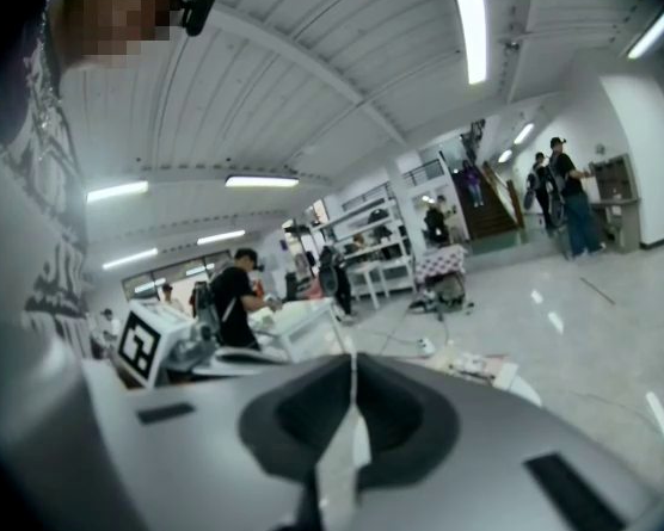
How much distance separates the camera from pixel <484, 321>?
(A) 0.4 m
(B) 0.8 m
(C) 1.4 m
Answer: (C) 1.4 m
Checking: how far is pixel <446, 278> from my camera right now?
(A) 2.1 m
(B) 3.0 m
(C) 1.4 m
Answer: (B) 3.0 m
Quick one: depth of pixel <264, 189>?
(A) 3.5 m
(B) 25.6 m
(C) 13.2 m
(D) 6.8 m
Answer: (A) 3.5 m
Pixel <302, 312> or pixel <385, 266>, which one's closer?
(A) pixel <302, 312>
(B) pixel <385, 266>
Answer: (A) pixel <302, 312>
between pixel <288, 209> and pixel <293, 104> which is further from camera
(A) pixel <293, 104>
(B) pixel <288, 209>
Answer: (B) pixel <288, 209>
